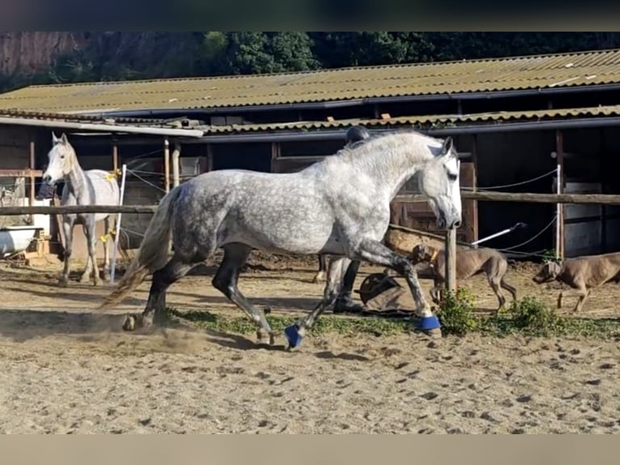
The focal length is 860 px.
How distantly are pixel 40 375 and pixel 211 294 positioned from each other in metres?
4.95

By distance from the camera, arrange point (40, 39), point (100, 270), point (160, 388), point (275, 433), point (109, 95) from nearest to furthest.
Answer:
point (275, 433) < point (160, 388) < point (100, 270) < point (109, 95) < point (40, 39)

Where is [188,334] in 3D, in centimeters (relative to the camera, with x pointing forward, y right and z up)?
(780, -110, -92)

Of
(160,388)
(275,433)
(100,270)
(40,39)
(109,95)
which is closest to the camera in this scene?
(275,433)

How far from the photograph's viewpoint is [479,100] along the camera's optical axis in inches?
669

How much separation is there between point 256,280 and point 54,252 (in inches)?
199

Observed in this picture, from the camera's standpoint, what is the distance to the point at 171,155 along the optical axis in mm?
16546

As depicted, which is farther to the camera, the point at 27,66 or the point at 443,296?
the point at 27,66

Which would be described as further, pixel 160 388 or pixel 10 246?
pixel 10 246

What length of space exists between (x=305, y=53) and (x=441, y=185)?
94.8ft

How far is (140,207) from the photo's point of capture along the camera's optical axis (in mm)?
9726

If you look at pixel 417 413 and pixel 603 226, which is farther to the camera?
pixel 603 226

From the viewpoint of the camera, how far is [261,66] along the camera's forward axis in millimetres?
35812

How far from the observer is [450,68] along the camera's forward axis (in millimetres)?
21377

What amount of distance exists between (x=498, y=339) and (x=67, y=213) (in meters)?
5.18

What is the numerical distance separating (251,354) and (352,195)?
1543 mm

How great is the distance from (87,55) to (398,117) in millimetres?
38764

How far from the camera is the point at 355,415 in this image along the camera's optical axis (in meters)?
5.01

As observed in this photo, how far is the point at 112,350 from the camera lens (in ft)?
24.1

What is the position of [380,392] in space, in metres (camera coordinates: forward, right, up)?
(5.60, 0.46, -1.04)

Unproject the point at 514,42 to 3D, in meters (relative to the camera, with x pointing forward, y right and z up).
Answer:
(30.22, 7.14, 6.64)

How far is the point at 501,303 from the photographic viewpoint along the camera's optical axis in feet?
29.5

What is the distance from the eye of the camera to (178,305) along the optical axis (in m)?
9.94
